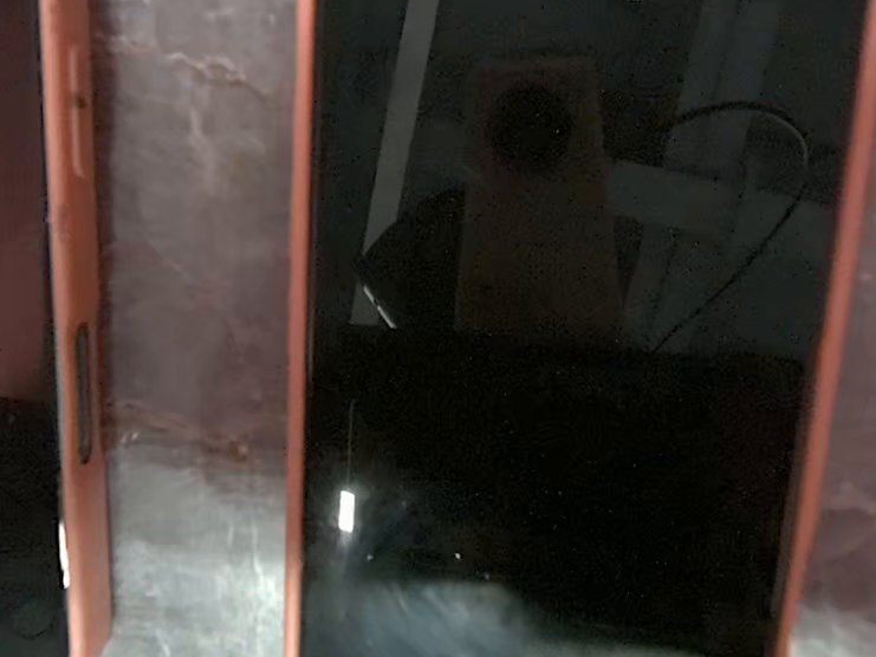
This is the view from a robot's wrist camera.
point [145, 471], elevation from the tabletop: 0.0 cm
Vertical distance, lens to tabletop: 12.1 cm
